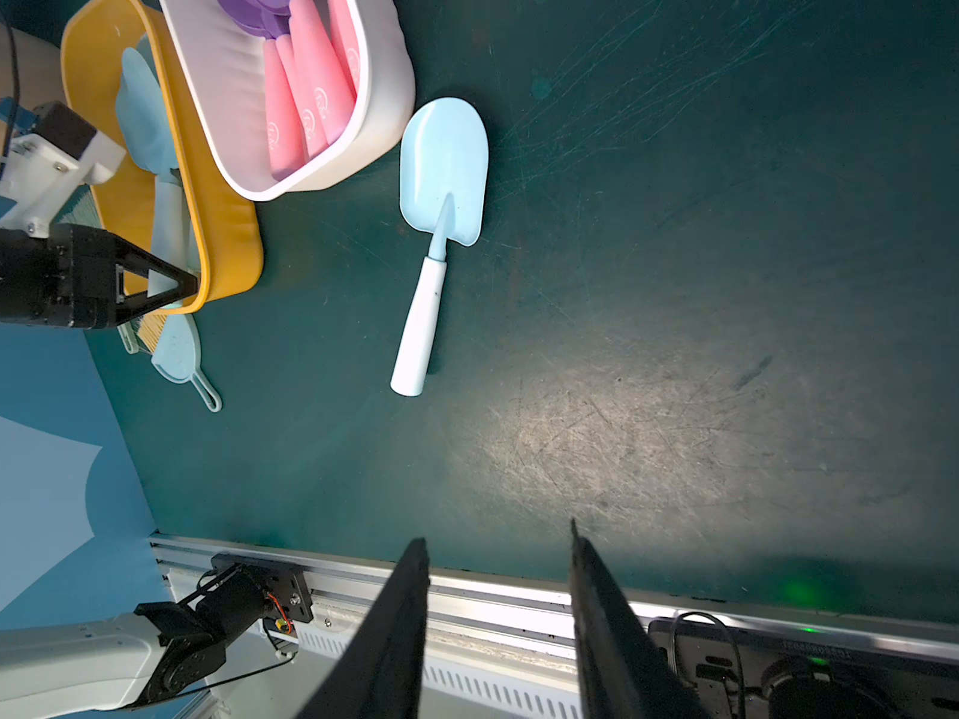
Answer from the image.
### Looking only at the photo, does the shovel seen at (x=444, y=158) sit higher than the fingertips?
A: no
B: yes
B

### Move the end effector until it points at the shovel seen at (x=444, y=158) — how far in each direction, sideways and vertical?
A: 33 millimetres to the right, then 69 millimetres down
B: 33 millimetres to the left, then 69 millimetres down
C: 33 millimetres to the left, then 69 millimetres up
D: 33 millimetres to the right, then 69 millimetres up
C

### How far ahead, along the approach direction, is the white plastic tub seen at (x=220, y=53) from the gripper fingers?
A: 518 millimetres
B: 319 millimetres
B

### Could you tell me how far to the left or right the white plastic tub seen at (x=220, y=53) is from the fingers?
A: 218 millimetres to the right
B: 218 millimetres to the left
B

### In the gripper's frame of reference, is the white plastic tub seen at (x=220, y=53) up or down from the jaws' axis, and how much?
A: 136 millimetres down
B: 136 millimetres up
B

